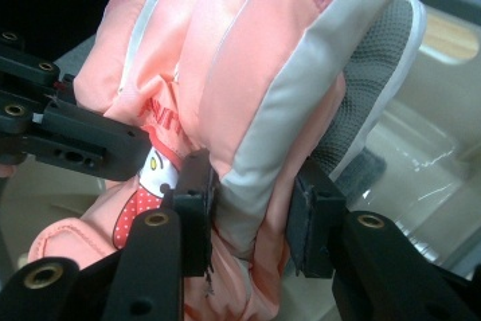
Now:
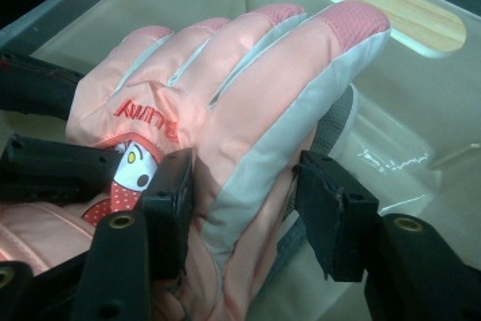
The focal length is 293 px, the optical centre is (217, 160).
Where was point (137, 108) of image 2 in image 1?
moved
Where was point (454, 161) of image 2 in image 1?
[480, 153]
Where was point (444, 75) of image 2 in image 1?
[464, 79]
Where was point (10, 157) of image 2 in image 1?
moved
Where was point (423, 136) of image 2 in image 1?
[451, 132]
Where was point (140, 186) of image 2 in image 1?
moved
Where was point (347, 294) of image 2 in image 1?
hidden
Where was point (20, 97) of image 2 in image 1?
moved
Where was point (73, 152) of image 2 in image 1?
moved
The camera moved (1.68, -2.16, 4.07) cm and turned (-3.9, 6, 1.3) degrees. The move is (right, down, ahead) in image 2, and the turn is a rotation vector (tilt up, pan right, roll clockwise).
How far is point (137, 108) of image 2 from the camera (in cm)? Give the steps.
Same point in image 1: it moved, so can't triangulate
Depth ≈ 9.3 cm
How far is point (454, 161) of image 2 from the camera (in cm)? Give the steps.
Same point in image 1: (480, 153)
Lens distortion: small
With the camera's turn undone = (480, 153) rotated by (3.9, -6, -1.3) degrees = (430, 129)
Parallax in y = 129 - 161 = -32 px
Pixels from centre = 129 - 160 = -31 px
Depth = (focal length · move down - pixels from centre · move ahead) / parallax = (293 · (-2.16) - (-31) · 4.07) / (-32) = (-632.88 - (-126.17)) / (-32) = -506.71 / (-32) = 15.8 cm
